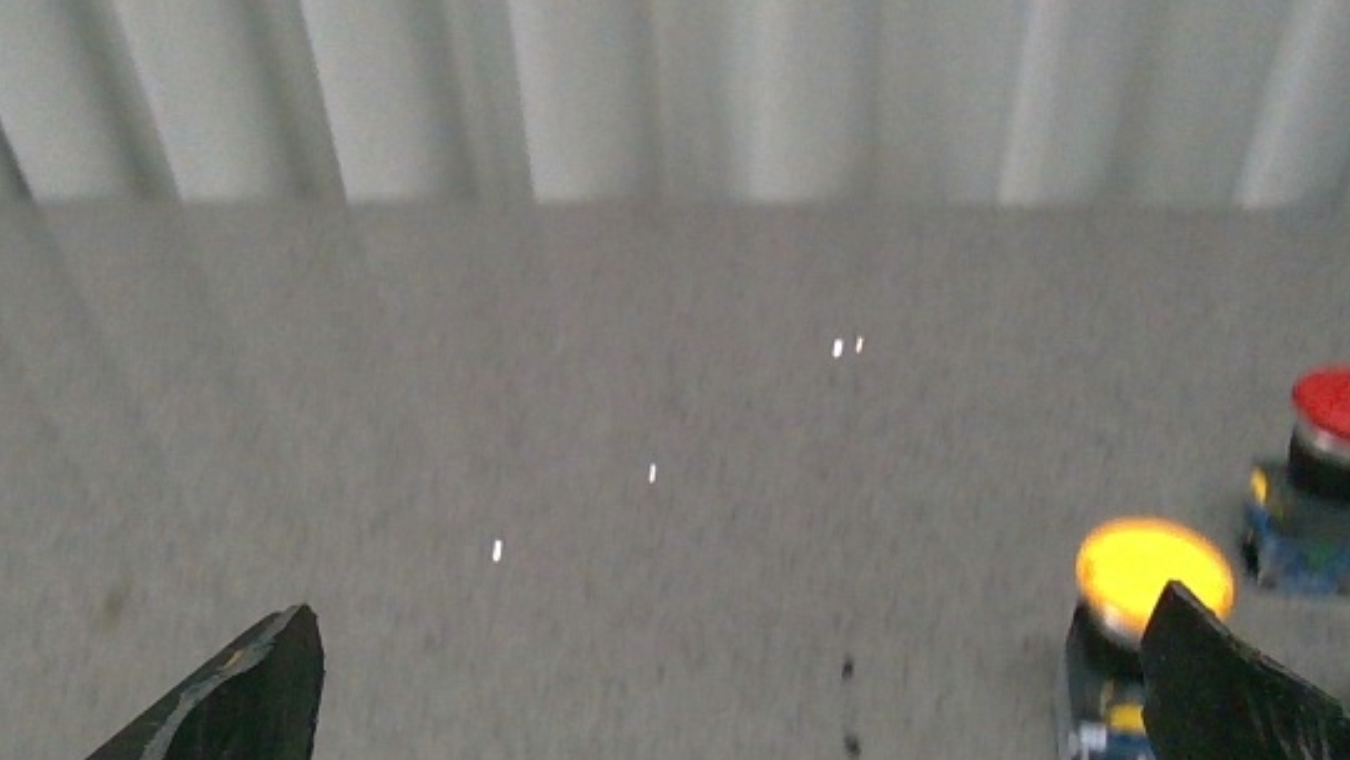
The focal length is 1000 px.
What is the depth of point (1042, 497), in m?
0.39
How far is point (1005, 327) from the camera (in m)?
0.49
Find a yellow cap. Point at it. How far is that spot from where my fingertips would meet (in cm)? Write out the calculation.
Where the fingertips would meet: pixel (711, 630), depth ≈ 10.2 cm
Yellow cap: pixel (1132, 556), depth ≈ 25.9 cm
Forward = object depth − fingertip depth = 25.9 − 10.2 = 15.7 cm
Right of the fingertips ≈ 12.4 cm
Down from the fingertips ≈ 1.4 cm
Distance = √(forward² + right² + down²) = √(15.7² + 12.4² + 1.4²) = 20.1 cm
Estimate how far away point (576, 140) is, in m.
0.67
